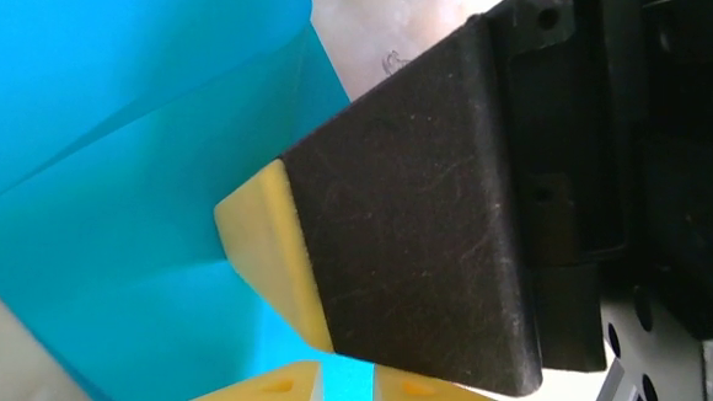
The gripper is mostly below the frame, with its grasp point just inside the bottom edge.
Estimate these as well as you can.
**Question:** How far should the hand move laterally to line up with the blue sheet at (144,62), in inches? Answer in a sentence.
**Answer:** It's 1.7 inches to the left.

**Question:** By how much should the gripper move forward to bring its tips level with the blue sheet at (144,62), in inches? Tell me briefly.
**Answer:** About 1.3 inches, forward only.

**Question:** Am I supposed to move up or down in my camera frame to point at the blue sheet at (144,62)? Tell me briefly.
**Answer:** Up, in its own frame.

